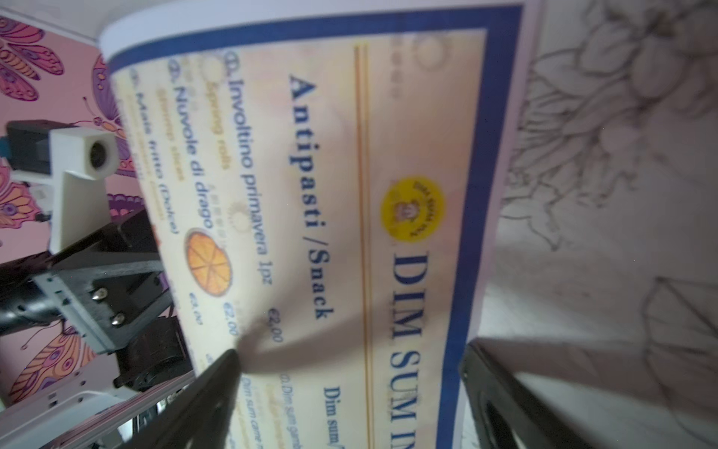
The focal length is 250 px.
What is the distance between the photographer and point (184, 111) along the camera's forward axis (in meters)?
0.066

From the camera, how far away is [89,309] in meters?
0.158

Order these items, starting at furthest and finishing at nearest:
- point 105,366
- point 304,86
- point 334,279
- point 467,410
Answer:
point 105,366 > point 467,410 > point 334,279 > point 304,86

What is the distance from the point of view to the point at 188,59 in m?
0.062

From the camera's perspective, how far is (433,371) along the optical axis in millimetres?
94

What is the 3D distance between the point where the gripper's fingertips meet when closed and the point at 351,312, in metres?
0.025

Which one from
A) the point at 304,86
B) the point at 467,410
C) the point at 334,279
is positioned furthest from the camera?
the point at 467,410

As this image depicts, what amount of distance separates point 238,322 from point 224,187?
0.148 feet

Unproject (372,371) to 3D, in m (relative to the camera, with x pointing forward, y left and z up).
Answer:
(0.092, -0.007, -0.052)

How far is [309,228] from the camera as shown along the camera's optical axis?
0.074 meters

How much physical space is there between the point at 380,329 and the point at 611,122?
7.8 centimetres

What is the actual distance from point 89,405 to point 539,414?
0.490m

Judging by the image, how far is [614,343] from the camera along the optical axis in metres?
0.064

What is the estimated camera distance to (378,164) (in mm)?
67

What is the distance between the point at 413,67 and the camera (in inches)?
2.31

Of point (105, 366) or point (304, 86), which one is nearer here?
point (304, 86)

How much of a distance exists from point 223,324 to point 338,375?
4.5 cm

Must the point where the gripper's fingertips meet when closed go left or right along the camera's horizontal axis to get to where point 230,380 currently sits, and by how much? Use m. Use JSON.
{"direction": "left", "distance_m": 0.043}

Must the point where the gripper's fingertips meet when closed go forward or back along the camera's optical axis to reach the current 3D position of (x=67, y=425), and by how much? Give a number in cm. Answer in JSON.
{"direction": "forward", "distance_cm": 21.5}

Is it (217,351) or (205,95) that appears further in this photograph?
(217,351)

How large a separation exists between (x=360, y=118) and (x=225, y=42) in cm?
3.5

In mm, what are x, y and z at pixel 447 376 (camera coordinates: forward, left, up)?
(95, -36, -55)

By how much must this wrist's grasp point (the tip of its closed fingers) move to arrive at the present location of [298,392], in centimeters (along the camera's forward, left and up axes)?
(0.0, 2.1, -1.0)

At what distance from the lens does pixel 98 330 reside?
0.163 m

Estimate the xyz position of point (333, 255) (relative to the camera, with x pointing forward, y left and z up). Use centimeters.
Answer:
(7.7, 0.6, -1.0)

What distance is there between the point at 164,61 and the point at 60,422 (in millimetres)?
474

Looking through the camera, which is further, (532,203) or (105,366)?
(105,366)
